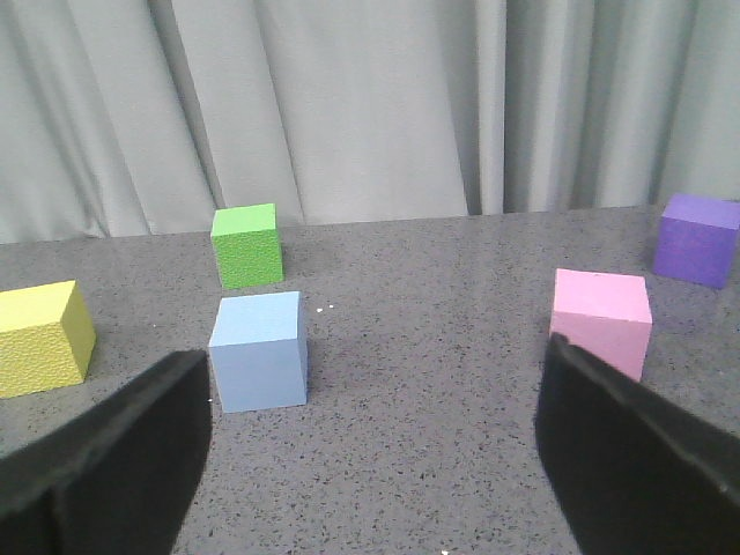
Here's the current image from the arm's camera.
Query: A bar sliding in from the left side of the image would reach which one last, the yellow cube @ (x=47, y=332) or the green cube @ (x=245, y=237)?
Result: the green cube
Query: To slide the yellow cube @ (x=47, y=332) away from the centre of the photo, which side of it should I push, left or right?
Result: right
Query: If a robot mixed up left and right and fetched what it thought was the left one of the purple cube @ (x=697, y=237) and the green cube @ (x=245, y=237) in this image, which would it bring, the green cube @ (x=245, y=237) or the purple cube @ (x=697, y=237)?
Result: the purple cube
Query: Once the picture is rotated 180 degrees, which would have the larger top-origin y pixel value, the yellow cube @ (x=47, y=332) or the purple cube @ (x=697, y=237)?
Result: the purple cube
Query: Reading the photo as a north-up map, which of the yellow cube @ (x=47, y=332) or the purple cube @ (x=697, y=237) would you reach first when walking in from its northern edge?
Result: the purple cube
